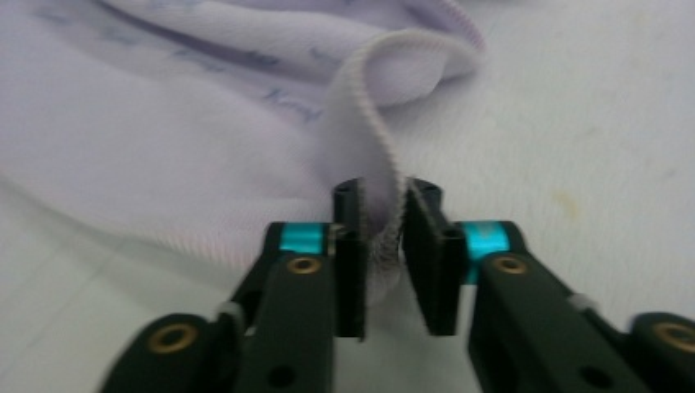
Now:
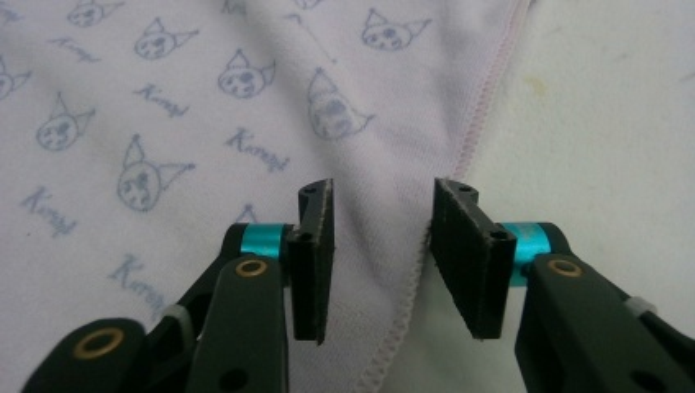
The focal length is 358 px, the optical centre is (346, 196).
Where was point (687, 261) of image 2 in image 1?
out of view
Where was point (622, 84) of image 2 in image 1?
[669, 210]
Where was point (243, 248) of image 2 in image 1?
on the gripper
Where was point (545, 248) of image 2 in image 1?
on the gripper
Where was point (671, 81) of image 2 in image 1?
out of view
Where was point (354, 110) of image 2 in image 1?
hidden
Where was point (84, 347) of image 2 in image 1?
on the gripper
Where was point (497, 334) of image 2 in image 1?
on the gripper
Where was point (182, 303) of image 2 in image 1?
on the gripper
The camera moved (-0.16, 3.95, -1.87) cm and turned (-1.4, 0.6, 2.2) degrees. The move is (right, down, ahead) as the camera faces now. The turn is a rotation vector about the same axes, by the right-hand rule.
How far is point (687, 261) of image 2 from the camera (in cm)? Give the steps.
Same point in image 1: out of view, so can't triangulate
Estimated depth: about 10.1 cm
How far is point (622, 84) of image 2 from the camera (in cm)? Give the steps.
Same point in image 1: (669, 210)
Lens distortion: small
Corrected for the turn = (669, 210) rotated by (1.4, -0.6, -2.2) degrees = (662, 189)
Parallax in y = 189 - 84 = 105 px
Pixels from centre = 189 - 196 = -7 px
Depth = (focal length * move down - pixels from centre * move ahead) / parallax = (358 * 3.95 - (-7) * (-1.87)) / 105 = (1414.1 - 13.09) / 105 = 1401.01 / 105 = 13.3 cm
